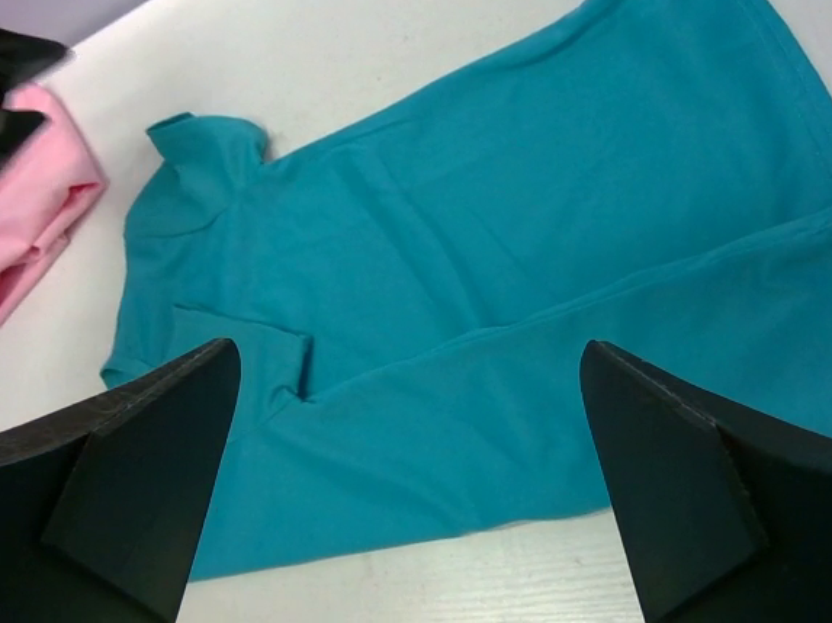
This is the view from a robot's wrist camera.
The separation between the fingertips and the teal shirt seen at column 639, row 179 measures 256 mm.
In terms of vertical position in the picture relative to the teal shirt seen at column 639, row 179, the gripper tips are further down.
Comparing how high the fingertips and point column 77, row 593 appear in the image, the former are higher.
